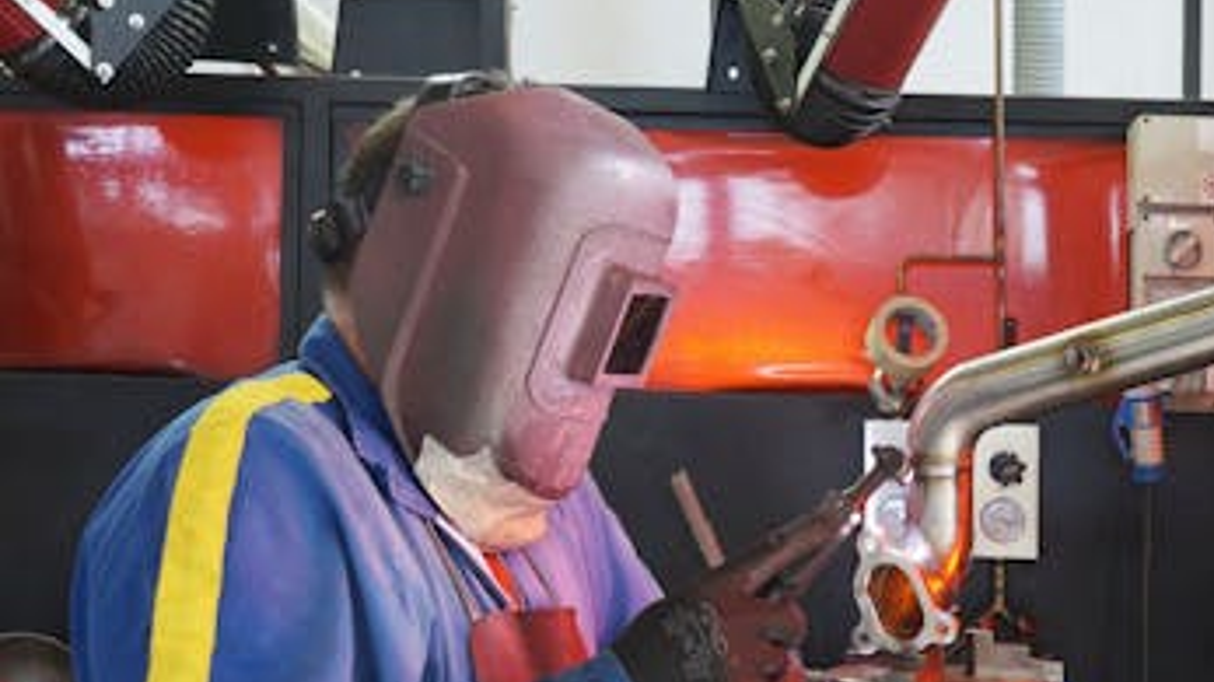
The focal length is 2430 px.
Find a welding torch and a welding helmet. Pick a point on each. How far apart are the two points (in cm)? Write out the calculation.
Welding torch: at (792, 582), depth ≈ 184.7 cm
Welding helmet: at (509, 292), depth ≈ 180.4 cm
Offset across the image ≈ 30.0 cm
Depth offset = 184.7 - 180.4 = 4.3 cm
Total distance = √(offset across the image² + depth offset²) = √(30.0² + 4.3²) = 30.3 cm
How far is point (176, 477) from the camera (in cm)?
170.3
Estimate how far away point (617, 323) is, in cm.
184.4
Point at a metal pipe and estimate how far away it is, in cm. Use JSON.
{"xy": [1138, 358], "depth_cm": 174.3}
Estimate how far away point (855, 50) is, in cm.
274.5
